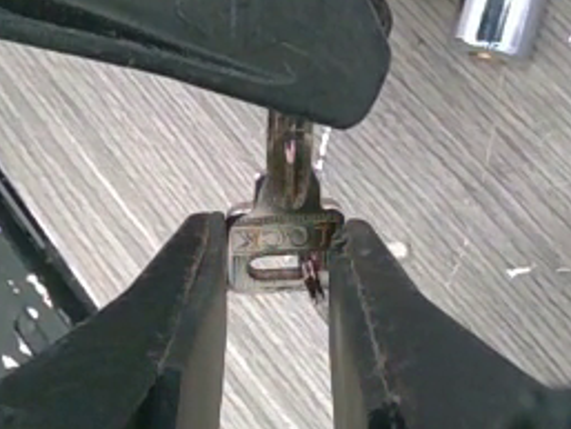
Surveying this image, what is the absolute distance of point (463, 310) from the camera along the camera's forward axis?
0.957 ft

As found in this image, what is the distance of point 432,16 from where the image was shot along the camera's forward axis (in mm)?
299

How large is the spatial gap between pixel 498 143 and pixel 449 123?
16mm

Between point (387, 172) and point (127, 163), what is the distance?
92 mm

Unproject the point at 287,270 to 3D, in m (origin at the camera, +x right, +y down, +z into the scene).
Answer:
(0.000, 0.008, 0.150)

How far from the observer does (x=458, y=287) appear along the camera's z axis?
29.2 cm

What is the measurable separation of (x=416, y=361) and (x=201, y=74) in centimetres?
4.9

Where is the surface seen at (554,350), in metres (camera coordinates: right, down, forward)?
(0.078, 0.039, 0.282)

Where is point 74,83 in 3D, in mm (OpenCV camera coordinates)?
(-75, -47, 341)

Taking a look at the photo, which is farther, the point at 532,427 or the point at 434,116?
the point at 434,116

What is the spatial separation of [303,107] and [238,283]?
0.04 m

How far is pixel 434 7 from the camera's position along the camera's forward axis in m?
0.30

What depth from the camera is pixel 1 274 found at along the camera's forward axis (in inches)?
13.58

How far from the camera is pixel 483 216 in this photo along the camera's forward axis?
291 mm

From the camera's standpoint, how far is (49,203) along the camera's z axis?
0.34 m

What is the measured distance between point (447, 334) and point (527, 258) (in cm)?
19.7

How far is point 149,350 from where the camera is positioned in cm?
9.3

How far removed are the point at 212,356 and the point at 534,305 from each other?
186 millimetres

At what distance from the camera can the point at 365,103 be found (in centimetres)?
12.6
